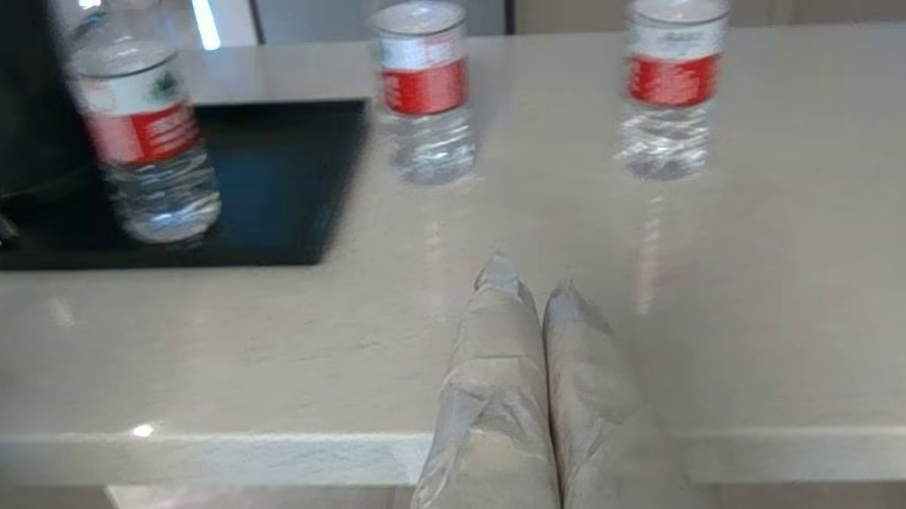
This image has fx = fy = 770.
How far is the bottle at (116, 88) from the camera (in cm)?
46.2
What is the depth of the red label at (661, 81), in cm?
52.5
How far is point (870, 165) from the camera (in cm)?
58.1
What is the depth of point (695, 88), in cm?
52.8
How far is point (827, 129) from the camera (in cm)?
63.1
